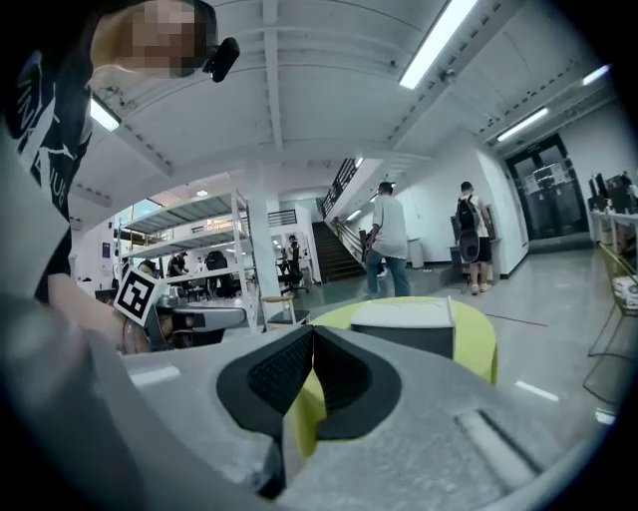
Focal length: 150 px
How far is point (229, 278) from me, looking through this camera (m)?
Answer:
Around 2.56m
What depth would a depth sensor at the camera report for point (351, 115) (m)?
Answer:
Around 1.71m
Does point (311, 113) fall at a range of less than 0.79m from the camera? Reply YES or NO.
Answer:
NO
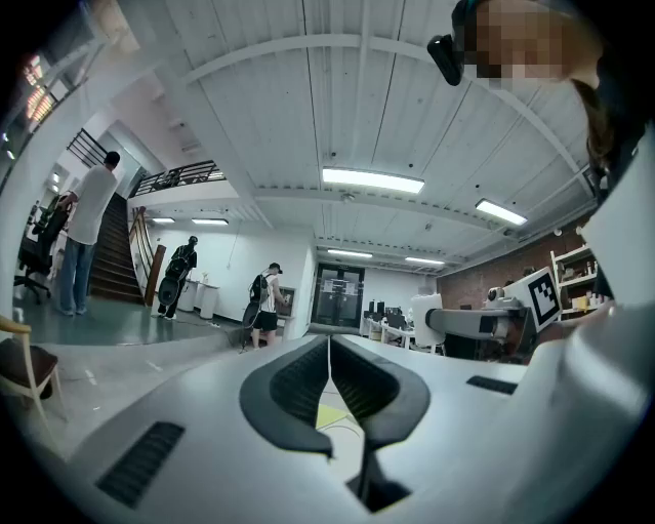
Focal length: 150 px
How far is point (245, 223) from me, looking through this camera (m)?
Answer:
Around 3.77m
What depth would a depth sensor at the camera report for point (219, 204) (m)?
Answer:
Around 2.82m
Does point (199, 229) fall at a range of less than 1.6m from the camera? Reply YES or NO.
Answer:
NO
